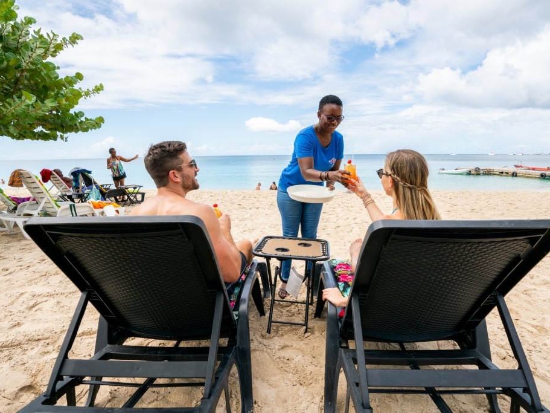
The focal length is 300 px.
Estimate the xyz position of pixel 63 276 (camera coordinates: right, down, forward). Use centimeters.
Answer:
(-251, 82, 360)

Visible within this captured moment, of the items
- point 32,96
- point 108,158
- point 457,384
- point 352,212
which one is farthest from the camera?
point 108,158

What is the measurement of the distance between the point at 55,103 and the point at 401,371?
466 cm

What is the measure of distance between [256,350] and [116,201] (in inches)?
337

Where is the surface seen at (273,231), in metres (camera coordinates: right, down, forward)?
(-0.02, 0.46, 5.71)

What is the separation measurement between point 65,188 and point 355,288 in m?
9.61

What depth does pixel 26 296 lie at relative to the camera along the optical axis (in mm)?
3031

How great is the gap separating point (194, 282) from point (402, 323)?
3.46 feet

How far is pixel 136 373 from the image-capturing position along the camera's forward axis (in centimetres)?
133

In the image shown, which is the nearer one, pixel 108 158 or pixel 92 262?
pixel 92 262

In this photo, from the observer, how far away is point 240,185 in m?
26.9

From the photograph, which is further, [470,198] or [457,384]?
[470,198]

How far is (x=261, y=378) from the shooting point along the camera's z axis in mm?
1982

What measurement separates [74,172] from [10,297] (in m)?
6.87

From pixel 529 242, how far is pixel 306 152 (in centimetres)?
180

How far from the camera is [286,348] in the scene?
7.43ft

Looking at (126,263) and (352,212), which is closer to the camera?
(126,263)

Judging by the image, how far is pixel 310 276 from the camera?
2.55m

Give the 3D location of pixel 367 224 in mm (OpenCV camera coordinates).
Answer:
(1848, 347, 6041)

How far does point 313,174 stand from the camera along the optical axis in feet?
8.86

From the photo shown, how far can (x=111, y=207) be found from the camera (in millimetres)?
5876

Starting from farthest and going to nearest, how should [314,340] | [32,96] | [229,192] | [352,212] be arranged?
[229,192] → [352,212] → [32,96] → [314,340]

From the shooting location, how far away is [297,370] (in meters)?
2.04
